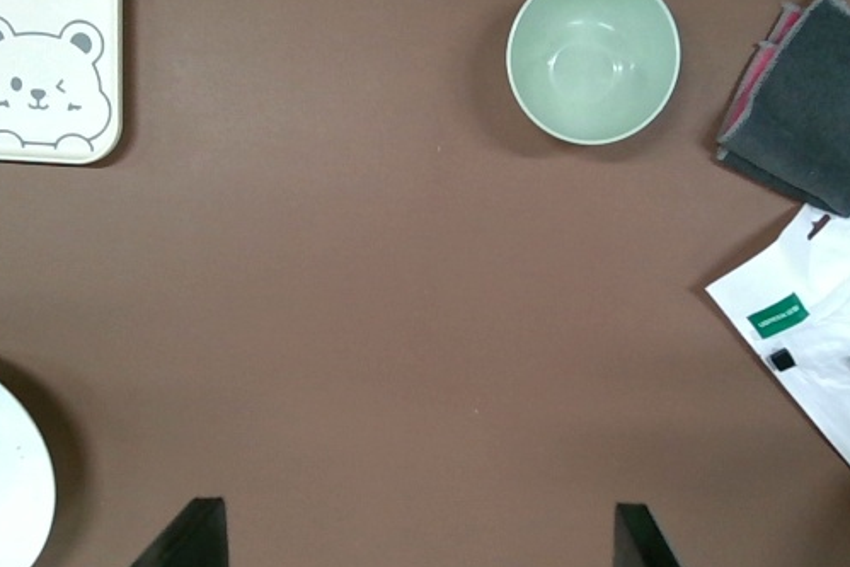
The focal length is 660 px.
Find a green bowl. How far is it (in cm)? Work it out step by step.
Pixel: (595, 45)
Edge pixels: (506, 56), (678, 56)
Span in the image = 678 - 506 = 172 px
True span ≈ 12.2 cm
Distance = focal length · true span / span in the image = 660 · 12.2 / 172 = 46.8 cm
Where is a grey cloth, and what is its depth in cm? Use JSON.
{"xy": [811, 135], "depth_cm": 49.6}
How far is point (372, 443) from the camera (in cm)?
55.0
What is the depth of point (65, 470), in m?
0.559
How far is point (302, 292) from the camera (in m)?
0.536
